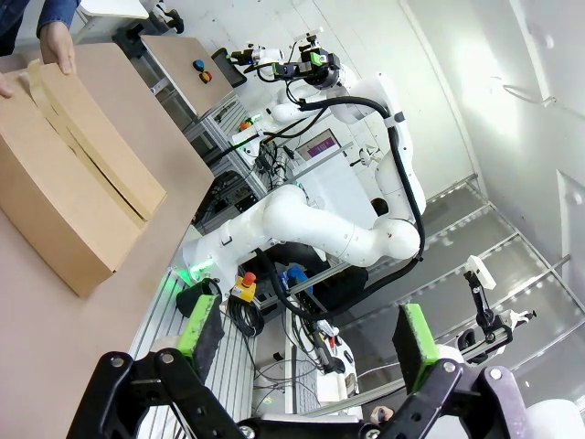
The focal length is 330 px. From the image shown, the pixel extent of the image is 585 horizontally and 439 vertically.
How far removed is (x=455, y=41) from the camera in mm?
2306

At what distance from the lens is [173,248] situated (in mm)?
724

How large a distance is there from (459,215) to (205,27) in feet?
10.412

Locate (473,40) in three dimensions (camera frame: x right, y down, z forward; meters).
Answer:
(1.420, -1.438, 2.046)

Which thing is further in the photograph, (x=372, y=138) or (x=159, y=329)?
(x=372, y=138)

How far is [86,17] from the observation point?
979 millimetres

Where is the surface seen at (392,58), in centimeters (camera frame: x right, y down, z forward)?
(95.6, -159.1, 281.1)

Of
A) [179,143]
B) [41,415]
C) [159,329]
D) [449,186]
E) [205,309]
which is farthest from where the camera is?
[449,186]

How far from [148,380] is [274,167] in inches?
90.32

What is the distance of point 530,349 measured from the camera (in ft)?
6.032

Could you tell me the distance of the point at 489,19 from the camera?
170.1 cm

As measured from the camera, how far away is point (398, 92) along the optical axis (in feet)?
9.730

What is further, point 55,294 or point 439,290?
point 439,290

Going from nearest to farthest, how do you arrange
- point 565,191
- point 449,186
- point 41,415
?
point 41,415 → point 565,191 → point 449,186

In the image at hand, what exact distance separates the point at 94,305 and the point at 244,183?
64.78 inches

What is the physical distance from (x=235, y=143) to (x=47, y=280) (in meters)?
1.574

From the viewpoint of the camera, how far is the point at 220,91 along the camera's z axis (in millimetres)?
2189

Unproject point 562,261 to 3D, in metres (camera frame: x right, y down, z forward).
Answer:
(2.241, 0.306, 2.094)

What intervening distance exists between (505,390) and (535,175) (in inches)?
112.77

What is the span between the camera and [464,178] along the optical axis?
133.19 inches

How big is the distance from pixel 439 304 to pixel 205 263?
7.761ft

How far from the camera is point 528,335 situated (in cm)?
192.3
